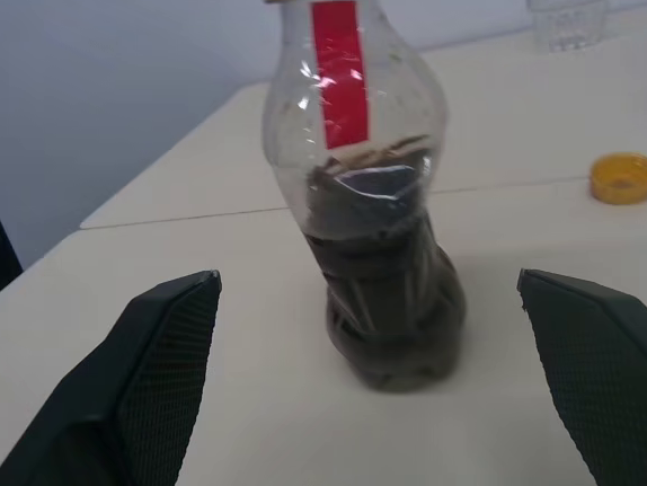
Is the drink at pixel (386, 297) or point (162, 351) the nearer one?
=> Point (162, 351) is nearer.
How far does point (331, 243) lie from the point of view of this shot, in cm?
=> Estimated at 14.5 cm.
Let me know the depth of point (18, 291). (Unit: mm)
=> Somewhere near 379 mm.
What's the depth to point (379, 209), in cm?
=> Looks like 13.9 cm.
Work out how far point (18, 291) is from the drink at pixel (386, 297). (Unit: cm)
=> roughly 35.8 cm
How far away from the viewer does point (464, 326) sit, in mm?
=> Roughly 202 mm from the viewpoint.
